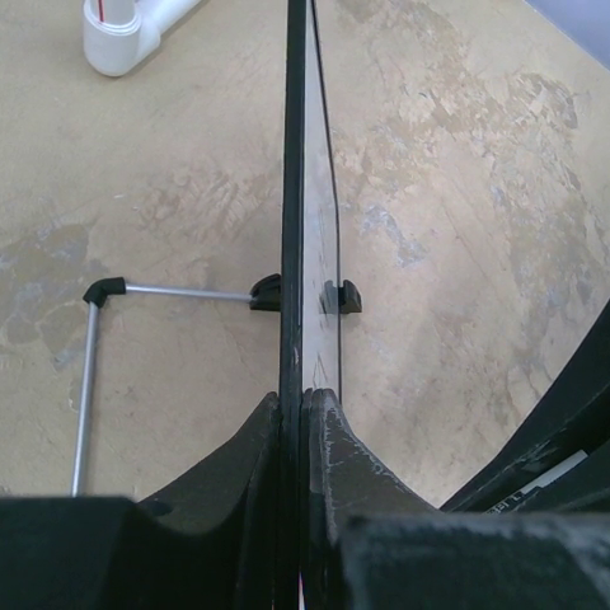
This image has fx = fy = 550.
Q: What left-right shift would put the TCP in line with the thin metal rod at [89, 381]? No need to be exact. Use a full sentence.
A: Seen from the wrist camera, the thin metal rod at [89, 381] is offset from the fingertips by 13 cm to the left.
